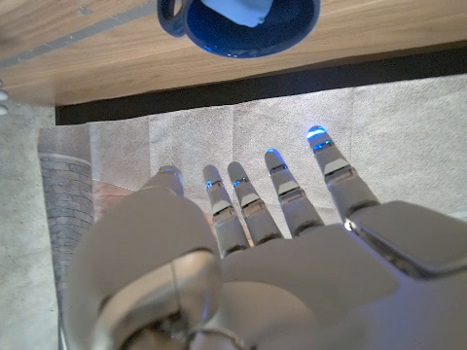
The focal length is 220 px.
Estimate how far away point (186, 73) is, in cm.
47.1
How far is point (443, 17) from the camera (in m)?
0.280
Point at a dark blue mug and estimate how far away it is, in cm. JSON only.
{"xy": [230, 39], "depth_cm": 16.7}
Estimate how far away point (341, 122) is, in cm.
37.3
